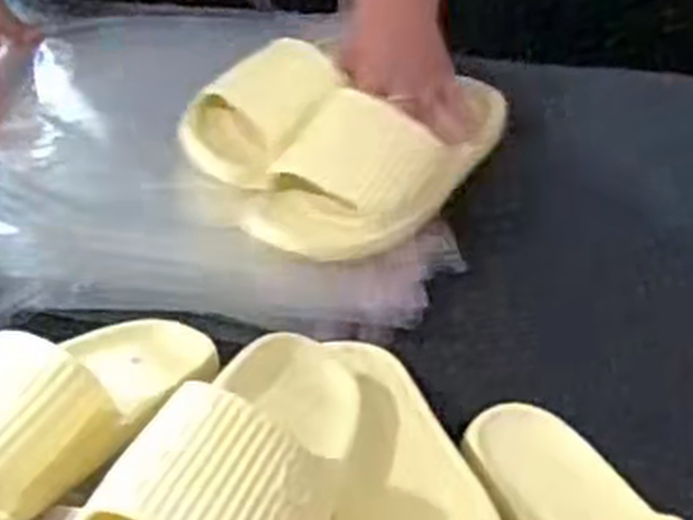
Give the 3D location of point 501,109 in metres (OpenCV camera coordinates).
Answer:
(0.121, -0.118, 0.893)

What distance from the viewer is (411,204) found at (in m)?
0.776

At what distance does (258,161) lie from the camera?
0.799 m

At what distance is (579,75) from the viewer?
1.032 meters

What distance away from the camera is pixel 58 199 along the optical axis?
0.780 meters

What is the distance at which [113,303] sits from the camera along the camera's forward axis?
28.49 inches

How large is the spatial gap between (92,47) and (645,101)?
504 millimetres

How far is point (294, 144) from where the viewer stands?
2.630 ft

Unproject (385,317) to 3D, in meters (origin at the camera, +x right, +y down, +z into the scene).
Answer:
(0.025, 0.042, 0.766)

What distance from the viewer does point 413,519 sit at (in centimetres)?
59.1

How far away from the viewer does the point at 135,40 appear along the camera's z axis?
0.976m

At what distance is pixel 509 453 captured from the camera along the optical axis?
693 millimetres

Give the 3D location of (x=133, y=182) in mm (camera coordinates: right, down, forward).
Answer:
(-170, -60, 841)
